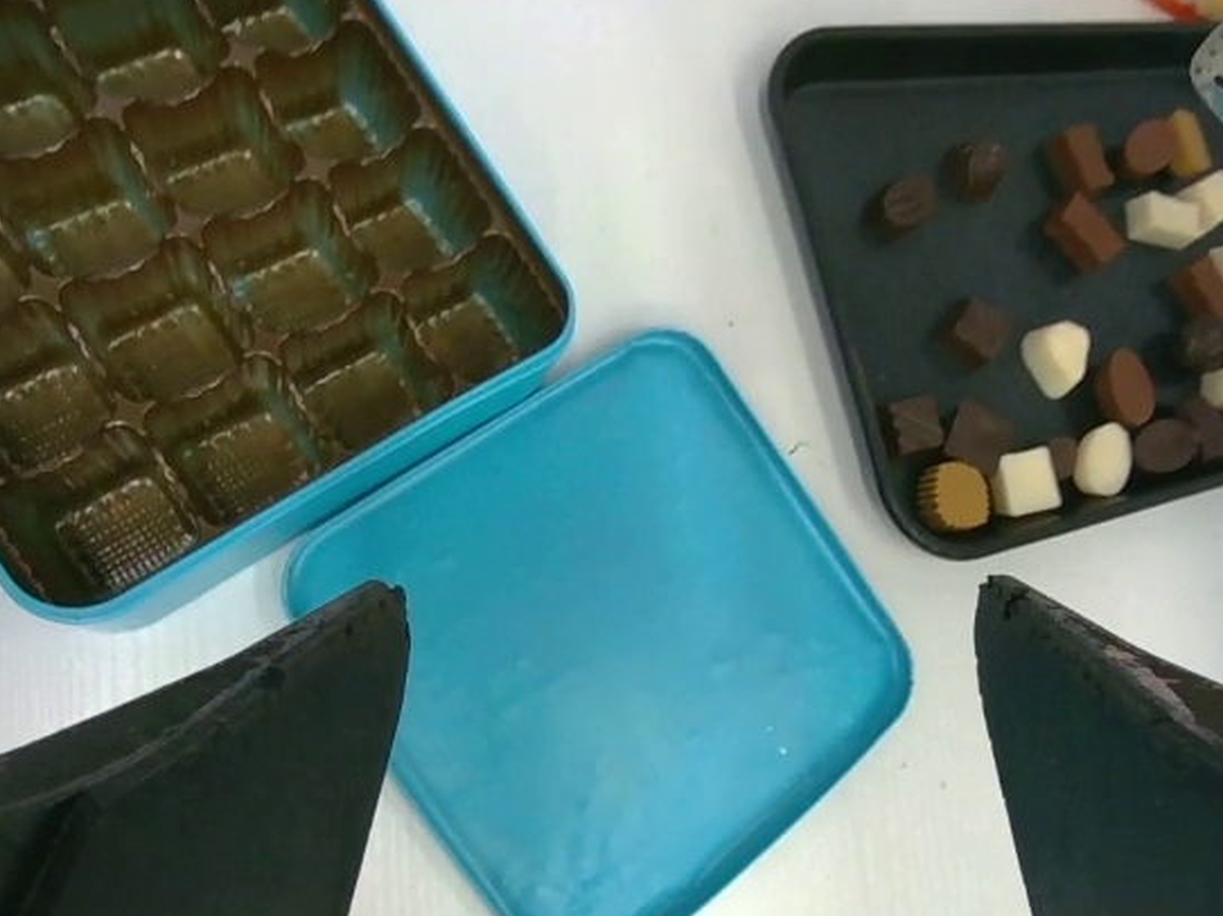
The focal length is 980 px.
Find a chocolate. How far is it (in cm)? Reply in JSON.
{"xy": [1127, 393], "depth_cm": 45.6}
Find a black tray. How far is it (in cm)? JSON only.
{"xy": [887, 95], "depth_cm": 46.2}
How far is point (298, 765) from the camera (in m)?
0.107
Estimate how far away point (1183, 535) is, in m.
0.476
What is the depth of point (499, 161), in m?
0.385
